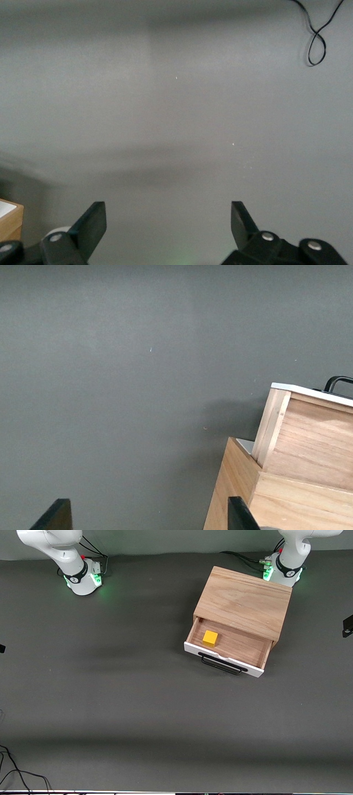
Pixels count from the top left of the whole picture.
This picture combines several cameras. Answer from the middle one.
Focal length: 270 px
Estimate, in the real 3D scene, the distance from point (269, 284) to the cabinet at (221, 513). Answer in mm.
roughly 473 millimetres
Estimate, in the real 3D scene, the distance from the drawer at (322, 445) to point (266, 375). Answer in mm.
roughly 183 millimetres
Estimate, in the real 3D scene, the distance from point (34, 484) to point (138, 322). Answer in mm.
roughly 438 millimetres
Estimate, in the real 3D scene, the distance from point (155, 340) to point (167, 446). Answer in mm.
roughly 233 millimetres
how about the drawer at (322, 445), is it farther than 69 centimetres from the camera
no
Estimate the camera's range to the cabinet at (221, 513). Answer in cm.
roughly 52.6 centimetres
